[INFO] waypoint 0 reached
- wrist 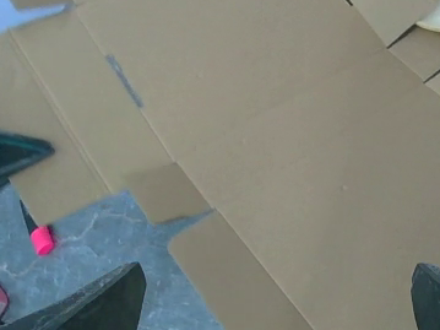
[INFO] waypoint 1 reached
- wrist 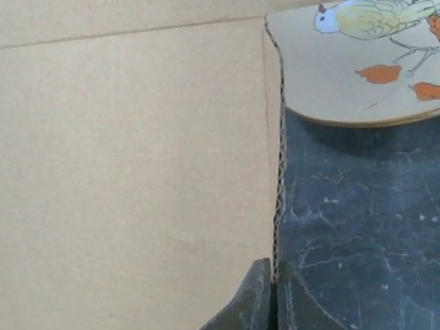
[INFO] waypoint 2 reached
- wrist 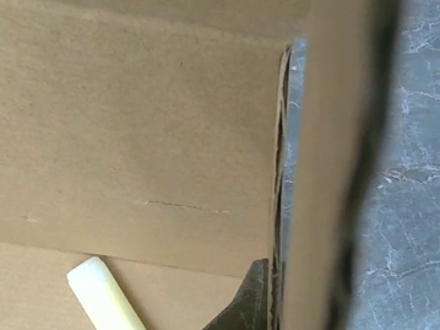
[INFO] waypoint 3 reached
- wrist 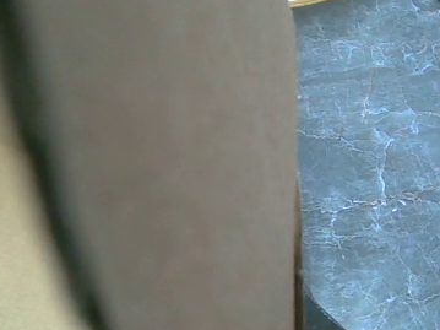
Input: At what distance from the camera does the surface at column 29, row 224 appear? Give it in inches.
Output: 12.4
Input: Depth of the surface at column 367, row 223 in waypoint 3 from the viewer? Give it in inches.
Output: 11.3
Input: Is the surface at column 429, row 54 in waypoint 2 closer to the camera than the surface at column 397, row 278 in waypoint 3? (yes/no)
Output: no
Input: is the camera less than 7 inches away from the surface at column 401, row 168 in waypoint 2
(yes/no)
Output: no
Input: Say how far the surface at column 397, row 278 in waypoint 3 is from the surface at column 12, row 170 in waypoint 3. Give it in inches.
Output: 9.9
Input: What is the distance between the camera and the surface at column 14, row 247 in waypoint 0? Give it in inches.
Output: 27.3
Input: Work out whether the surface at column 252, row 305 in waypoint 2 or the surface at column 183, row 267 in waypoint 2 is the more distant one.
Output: surface at column 183, row 267 in waypoint 2
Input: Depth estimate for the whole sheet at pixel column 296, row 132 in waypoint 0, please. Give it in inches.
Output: 17.6
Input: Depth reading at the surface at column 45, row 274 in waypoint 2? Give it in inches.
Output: 12.1
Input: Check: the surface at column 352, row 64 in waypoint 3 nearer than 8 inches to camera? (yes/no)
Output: no
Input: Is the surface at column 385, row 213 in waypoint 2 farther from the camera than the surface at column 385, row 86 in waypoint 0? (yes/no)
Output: no
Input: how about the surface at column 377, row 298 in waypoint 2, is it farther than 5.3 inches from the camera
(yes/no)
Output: yes
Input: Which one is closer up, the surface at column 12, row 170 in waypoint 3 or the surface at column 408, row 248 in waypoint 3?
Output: surface at column 408, row 248 in waypoint 3
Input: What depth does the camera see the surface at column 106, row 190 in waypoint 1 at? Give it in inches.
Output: 8.7
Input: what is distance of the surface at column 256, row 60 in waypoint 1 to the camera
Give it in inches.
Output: 6.3
